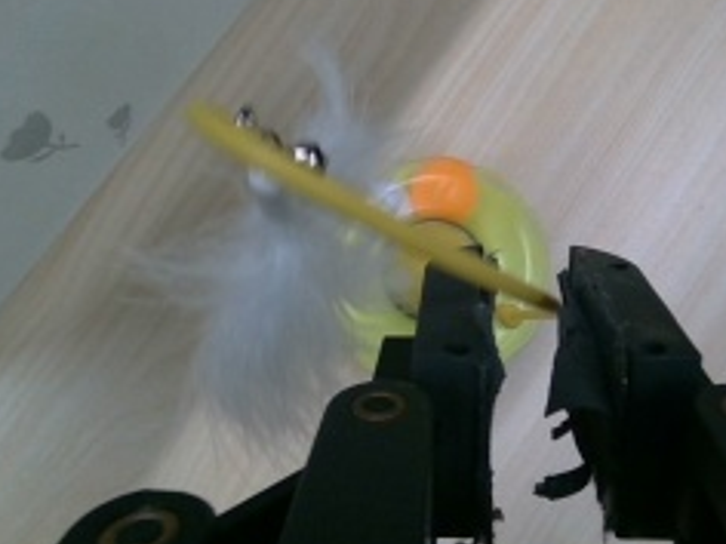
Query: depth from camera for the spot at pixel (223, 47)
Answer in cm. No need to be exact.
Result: 30 centimetres
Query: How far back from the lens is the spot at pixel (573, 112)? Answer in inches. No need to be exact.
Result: 12 inches
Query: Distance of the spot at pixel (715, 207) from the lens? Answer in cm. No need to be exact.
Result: 29 centimetres
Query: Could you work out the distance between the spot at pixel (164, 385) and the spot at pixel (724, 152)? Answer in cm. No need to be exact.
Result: 27 centimetres
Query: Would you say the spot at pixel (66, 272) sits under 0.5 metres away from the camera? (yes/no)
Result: yes
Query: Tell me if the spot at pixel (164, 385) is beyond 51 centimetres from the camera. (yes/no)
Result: no
